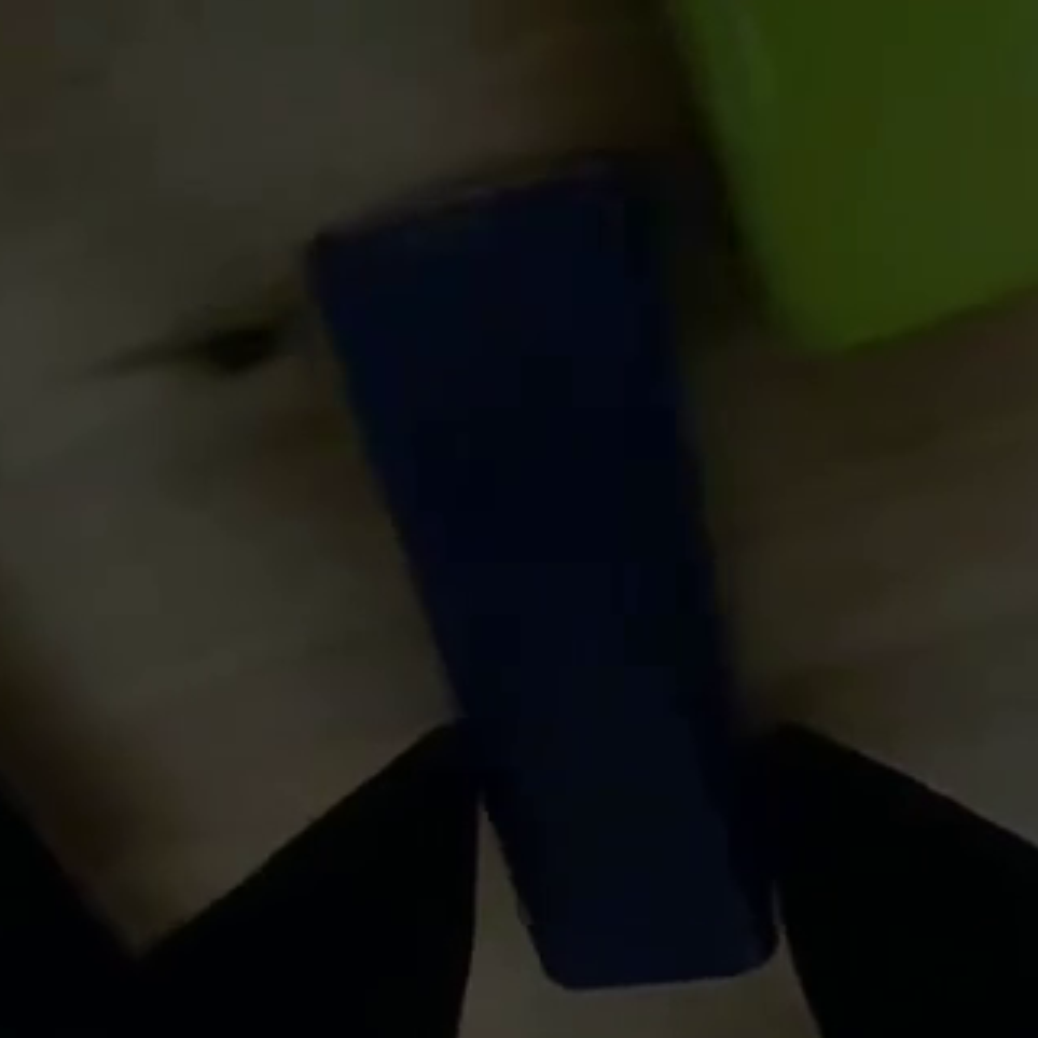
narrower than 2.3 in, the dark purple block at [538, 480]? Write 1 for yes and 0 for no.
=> 1
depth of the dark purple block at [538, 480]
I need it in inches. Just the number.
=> 3.2
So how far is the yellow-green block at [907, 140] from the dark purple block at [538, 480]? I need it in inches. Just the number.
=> 1.4
